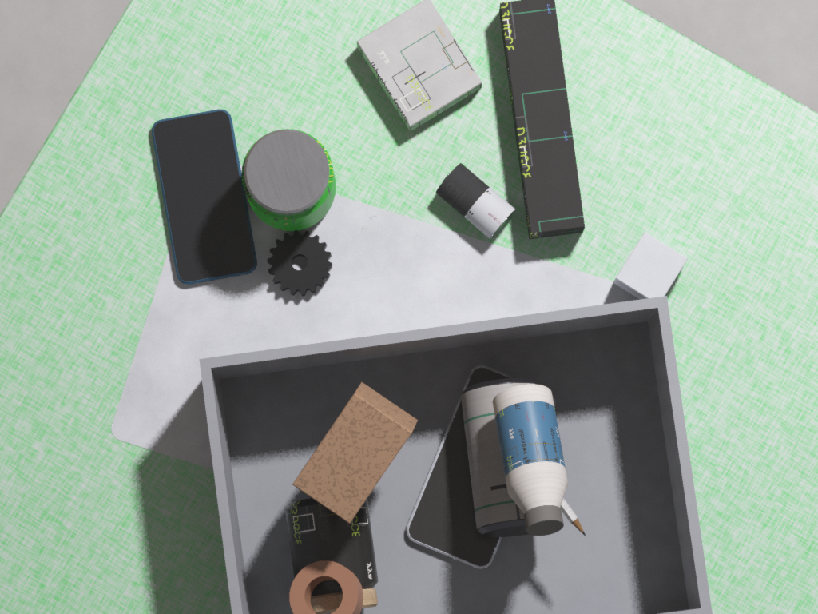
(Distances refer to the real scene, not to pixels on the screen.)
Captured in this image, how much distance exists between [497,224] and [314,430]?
0.758 ft

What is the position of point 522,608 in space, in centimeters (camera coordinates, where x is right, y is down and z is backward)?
(9.5, 25.2, -270.9)

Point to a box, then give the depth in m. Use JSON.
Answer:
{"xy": [542, 118], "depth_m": 2.715}

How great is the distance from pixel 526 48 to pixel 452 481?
0.368 meters

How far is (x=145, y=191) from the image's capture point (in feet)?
9.017

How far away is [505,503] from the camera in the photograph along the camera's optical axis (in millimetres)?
2634

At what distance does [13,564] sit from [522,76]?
590 mm

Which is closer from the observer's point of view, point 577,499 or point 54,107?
point 577,499

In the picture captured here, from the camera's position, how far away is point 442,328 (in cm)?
261.5

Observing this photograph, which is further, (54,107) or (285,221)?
(54,107)

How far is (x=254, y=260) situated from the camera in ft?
8.969

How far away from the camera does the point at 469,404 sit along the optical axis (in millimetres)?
2665

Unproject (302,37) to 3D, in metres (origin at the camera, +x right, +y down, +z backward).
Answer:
(-0.091, -0.229, -2.761)

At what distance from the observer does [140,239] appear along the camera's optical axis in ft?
9.004

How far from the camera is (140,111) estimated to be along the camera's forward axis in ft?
9.039

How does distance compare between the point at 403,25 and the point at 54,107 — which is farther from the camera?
the point at 54,107

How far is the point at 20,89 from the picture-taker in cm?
365.6

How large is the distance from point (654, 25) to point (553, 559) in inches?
18.14
